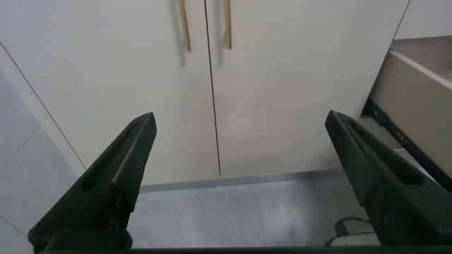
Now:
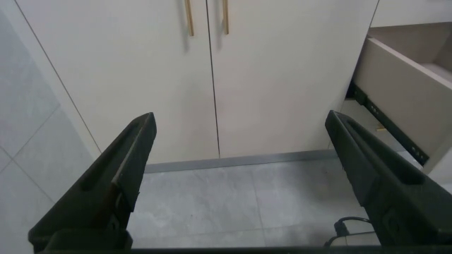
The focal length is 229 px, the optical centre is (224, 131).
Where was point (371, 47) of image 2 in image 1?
[393, 62]
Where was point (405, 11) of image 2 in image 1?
[435, 21]
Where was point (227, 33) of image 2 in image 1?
[229, 48]
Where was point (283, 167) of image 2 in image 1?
[289, 185]
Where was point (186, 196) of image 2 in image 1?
[184, 219]
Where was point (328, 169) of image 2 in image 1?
[338, 188]
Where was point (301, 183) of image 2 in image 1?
[309, 204]
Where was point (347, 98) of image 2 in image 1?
[364, 115]
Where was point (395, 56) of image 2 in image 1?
[423, 73]
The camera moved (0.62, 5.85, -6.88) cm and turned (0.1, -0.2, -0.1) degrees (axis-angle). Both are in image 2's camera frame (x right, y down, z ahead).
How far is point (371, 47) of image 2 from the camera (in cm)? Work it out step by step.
In image 1: (393, 62)
Lens distortion: too large to triangulate
Depth by eye ≈ 56.7 cm
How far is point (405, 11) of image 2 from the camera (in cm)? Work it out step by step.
In image 1: (435, 21)
Lens distortion: too large to triangulate
Depth by eye ≈ 51.4 cm
